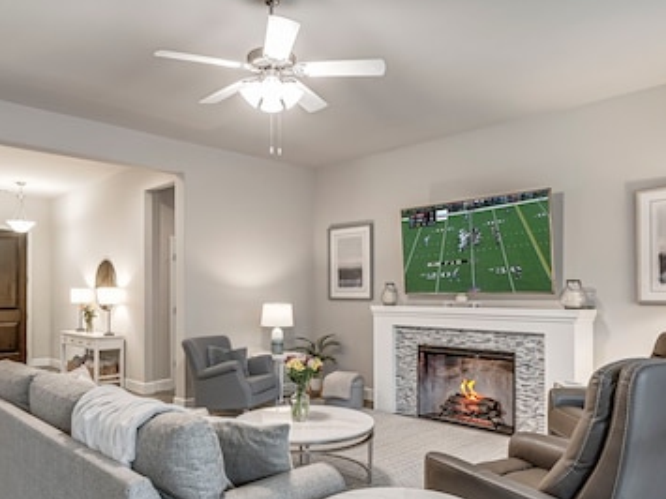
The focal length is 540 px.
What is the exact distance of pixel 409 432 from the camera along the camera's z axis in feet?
15.7

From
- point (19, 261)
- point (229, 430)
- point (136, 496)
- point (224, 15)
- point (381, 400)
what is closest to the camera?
point (136, 496)

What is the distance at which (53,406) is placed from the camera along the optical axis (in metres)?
2.26

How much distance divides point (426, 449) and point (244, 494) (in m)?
2.81

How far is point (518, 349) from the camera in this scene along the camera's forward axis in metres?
4.75

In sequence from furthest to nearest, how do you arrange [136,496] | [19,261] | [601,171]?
[19,261] > [601,171] > [136,496]

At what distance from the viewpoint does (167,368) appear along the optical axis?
6968 millimetres

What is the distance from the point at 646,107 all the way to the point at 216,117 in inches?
139

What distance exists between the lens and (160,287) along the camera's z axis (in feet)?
22.8

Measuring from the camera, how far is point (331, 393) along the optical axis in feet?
18.4

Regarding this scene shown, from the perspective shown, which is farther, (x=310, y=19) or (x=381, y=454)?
(x=381, y=454)

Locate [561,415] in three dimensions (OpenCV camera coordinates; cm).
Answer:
(143, 105, 335)

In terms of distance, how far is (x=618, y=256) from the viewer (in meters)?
4.48

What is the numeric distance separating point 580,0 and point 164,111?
10.8 ft

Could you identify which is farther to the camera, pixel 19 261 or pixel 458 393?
pixel 19 261

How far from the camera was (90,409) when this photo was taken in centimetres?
199

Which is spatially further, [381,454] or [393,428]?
[393,428]

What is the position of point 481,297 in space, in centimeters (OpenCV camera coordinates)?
(145, 48, 533)

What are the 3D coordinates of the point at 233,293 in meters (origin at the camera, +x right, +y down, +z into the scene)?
(-1.13, 0.51, 6.13)

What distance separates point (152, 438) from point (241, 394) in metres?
3.08

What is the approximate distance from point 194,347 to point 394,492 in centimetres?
364

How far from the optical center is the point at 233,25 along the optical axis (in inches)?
128

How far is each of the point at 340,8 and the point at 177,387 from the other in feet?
14.0
